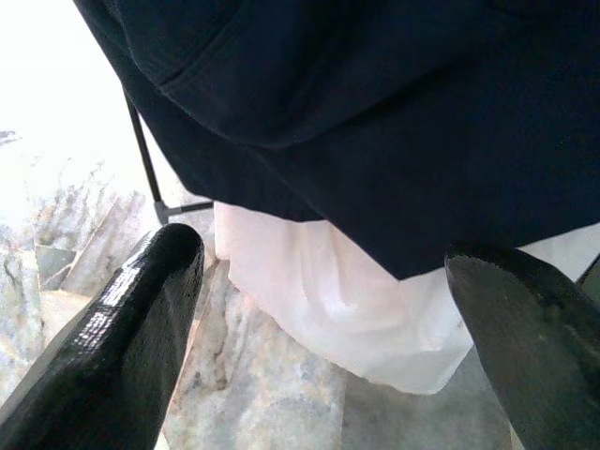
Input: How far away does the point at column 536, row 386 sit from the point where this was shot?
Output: Around 68 millimetres.
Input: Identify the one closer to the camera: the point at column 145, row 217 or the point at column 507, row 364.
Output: Closer: the point at column 507, row 364
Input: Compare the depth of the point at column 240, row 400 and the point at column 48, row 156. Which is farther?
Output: The point at column 48, row 156 is the more distant one.
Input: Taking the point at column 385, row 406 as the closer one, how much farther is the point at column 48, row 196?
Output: Just about 232 millimetres.
